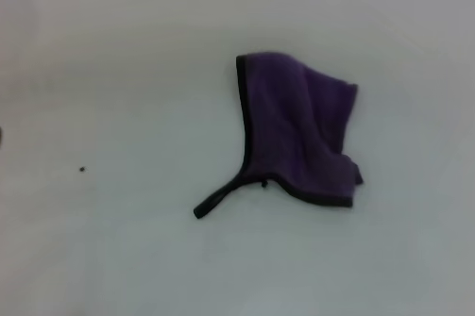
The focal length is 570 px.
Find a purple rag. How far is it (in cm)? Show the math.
Position in the image: (296, 108)
Edges: (270, 53), (277, 182)
Size in pixels = √((277 − 270)² + (182 − 53)²) = 129 px
Physical size ≈ 11.3 cm
Depth = focal length × physical size ÷ size in pixels = 570 × 11.3 ÷ 129 = 49.9 cm
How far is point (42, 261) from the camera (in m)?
0.48
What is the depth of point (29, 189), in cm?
49.6
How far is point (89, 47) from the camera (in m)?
0.52
